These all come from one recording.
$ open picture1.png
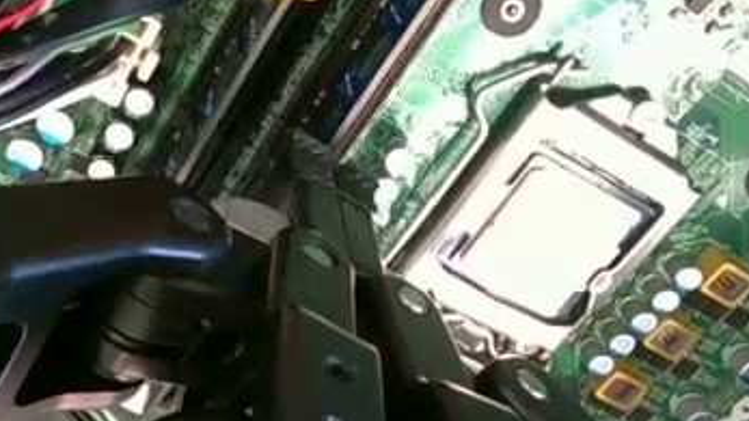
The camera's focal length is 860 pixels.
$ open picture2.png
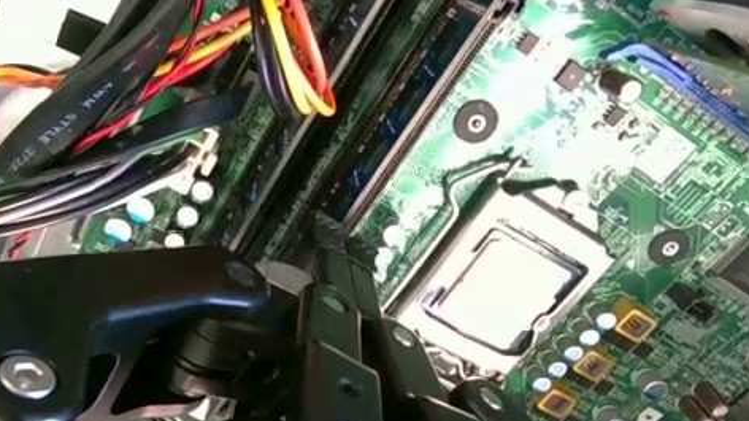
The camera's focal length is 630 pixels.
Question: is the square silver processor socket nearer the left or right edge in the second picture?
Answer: right

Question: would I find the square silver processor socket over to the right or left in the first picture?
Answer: right

